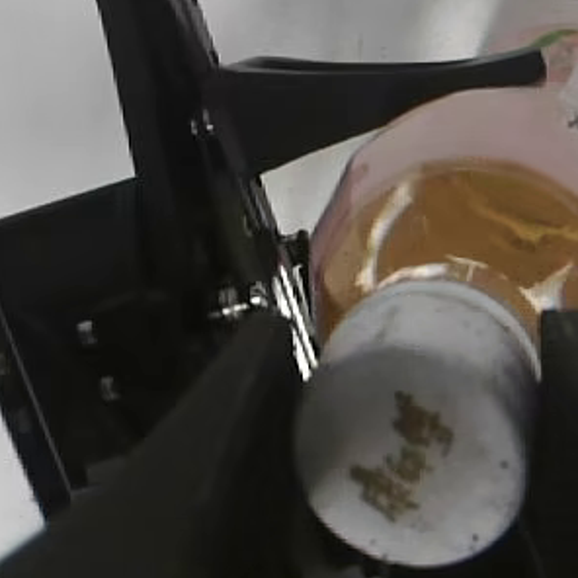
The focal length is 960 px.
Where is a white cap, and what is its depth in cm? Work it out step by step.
Position in the image: (414, 414)
Endpoints: (397, 564), (430, 282)
Span in pixels = √((430 - 397)² + (564 - 282)²) = 284 px
Physical span ≈ 3.1 cm
Depth = focal length · physical span / span in pixels = 960 · 3.1 / 284 = 10.5 cm
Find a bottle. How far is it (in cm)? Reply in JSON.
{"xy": [496, 207], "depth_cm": 13.7}
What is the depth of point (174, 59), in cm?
20.4
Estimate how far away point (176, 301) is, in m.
0.18
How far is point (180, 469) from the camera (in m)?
0.08
